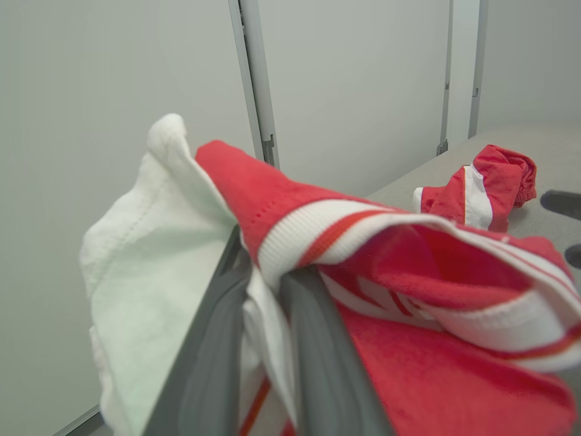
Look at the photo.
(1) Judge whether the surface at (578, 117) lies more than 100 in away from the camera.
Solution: no
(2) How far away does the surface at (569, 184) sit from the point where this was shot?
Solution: 577 mm
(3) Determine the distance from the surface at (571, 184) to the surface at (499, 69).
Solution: 840 mm
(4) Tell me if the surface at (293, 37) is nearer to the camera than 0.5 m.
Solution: no
